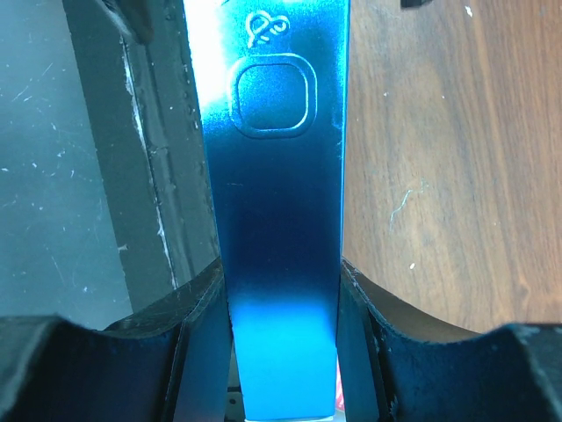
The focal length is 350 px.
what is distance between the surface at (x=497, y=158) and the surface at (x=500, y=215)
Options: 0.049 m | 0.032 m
0.049 m
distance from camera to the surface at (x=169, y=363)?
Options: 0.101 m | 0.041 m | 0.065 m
0.065 m
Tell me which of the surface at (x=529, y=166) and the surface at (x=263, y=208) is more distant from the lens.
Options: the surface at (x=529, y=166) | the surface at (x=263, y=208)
the surface at (x=529, y=166)
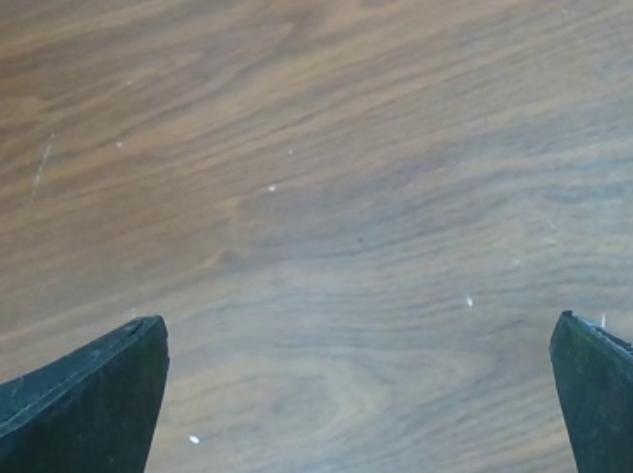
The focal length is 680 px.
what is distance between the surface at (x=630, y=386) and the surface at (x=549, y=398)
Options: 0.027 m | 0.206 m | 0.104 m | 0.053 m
0.206 m
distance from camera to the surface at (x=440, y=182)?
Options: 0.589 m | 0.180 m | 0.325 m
0.325 m
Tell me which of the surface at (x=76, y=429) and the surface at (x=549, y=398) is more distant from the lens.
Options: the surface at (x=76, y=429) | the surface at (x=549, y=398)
the surface at (x=549, y=398)
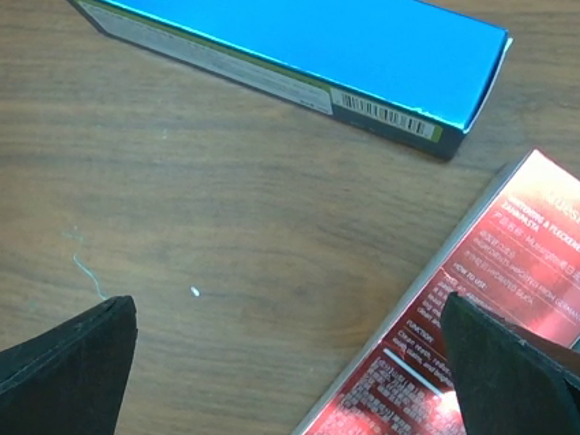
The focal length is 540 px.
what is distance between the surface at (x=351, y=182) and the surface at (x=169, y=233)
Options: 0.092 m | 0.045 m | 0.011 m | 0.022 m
0.092 m
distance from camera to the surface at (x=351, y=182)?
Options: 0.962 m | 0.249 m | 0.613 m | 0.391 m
0.249 m
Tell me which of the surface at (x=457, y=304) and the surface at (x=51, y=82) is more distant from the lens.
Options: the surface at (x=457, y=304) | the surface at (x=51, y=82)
the surface at (x=51, y=82)
